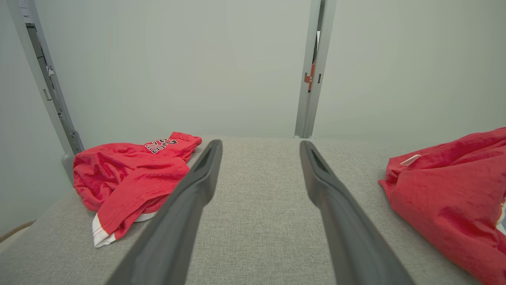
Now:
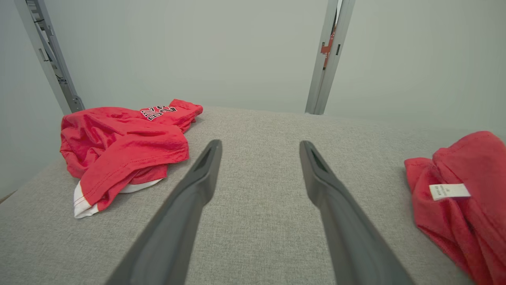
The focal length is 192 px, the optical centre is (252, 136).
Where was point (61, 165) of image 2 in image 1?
[73, 200]
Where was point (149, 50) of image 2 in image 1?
[146, 86]
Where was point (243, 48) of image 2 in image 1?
[234, 80]
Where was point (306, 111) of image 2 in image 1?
[295, 134]
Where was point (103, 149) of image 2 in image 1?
[116, 182]
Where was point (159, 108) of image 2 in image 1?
[161, 141]
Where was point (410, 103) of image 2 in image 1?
[389, 121]
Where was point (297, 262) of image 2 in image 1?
[293, 271]
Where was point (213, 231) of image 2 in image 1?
[220, 250]
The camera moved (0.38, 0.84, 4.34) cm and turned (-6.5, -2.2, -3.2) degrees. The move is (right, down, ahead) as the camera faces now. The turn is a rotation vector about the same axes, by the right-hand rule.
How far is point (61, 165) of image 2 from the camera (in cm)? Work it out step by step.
In image 1: (73, 200)
Lens distortion: too large to triangulate
Depth ≈ 27.8 cm
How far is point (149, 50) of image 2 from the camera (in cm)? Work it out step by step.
In image 1: (146, 86)
Lens distortion: small
With the camera's turn undone = (146, 86) rotated by (6.5, 2.2, 3.2) degrees = (155, 57)
Shift in y = 57 − 50 = 7 px, too small to triangulate
Depth ≈ 68.8 cm
